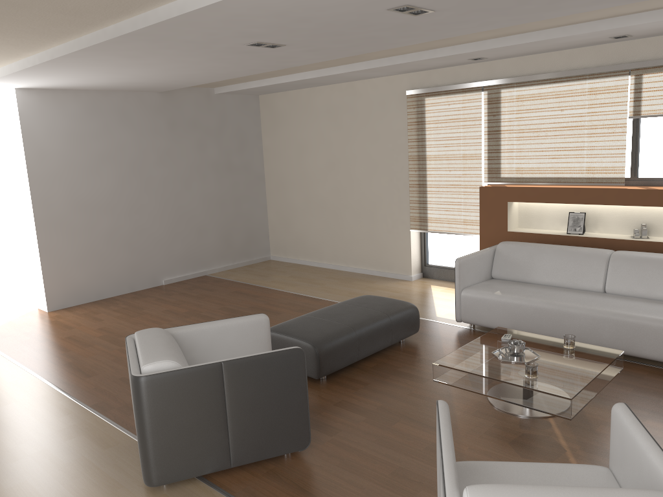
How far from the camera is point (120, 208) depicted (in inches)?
282

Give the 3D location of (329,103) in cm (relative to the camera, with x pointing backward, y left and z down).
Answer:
(-766, 3, -194)

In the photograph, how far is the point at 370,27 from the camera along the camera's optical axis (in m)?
3.91

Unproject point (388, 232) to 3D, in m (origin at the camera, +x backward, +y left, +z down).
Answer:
(-7.34, -0.73, -0.20)

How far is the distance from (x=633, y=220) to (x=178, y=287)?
17.5 feet

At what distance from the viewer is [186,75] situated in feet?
19.3

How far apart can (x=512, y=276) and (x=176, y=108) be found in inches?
190

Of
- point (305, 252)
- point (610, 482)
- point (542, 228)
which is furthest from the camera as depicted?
point (305, 252)

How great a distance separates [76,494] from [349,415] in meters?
1.64

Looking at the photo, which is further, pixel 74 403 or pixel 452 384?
pixel 74 403

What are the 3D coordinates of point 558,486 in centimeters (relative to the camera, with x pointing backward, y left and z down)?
(-173, -68, 72)

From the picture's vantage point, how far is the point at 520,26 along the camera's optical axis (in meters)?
4.63

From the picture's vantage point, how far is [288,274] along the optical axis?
7.91m

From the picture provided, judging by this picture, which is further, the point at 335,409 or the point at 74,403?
the point at 74,403

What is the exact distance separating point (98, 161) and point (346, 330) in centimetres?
419

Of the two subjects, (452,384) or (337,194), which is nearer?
(452,384)

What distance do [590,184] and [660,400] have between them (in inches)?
96.1

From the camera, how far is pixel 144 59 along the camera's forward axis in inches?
188

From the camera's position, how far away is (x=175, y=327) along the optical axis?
3.61 metres

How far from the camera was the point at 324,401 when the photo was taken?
3963 mm

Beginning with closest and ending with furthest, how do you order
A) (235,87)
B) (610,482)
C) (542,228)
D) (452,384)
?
(610,482) → (452,384) → (542,228) → (235,87)

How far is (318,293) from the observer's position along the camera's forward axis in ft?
22.4

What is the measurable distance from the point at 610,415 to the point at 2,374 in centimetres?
464
